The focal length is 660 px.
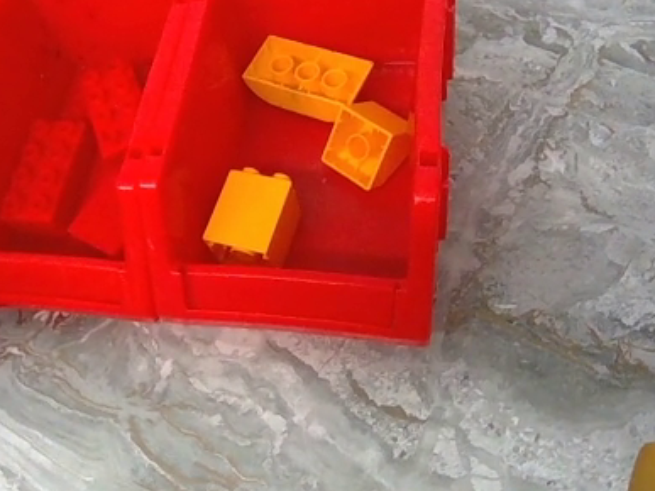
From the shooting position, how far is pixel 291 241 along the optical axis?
1.076 feet

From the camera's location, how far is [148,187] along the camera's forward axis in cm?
26.5

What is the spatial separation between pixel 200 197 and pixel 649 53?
0.803 feet

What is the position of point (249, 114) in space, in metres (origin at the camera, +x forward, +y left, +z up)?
(0.360, 0.043, 0.072)

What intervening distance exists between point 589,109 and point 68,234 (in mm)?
279

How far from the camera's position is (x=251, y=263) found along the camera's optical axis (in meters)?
0.308

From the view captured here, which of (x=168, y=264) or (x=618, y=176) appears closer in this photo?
(x=168, y=264)

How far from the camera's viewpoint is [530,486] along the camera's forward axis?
10.61 inches

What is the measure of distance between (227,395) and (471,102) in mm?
196

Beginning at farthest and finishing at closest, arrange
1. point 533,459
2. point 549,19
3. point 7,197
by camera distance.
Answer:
1. point 549,19
2. point 7,197
3. point 533,459

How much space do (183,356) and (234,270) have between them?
0.064 meters

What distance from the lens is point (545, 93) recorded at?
0.349 meters

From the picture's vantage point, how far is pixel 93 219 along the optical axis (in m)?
0.318

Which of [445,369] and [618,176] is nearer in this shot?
[445,369]

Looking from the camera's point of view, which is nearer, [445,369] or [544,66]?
[445,369]

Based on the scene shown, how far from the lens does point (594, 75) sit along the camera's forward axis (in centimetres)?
34.9

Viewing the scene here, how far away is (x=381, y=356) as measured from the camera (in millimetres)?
302

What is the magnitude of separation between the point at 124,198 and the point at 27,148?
124mm

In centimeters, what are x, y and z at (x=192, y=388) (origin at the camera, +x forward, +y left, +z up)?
(30.9, 6.4, -6.7)

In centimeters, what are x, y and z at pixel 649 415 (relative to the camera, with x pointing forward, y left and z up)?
(27.5, -13.1, -6.9)

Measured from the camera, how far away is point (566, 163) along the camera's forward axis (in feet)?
1.082

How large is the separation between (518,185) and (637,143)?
6.2 cm

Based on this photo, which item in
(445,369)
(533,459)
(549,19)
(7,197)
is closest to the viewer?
(533,459)
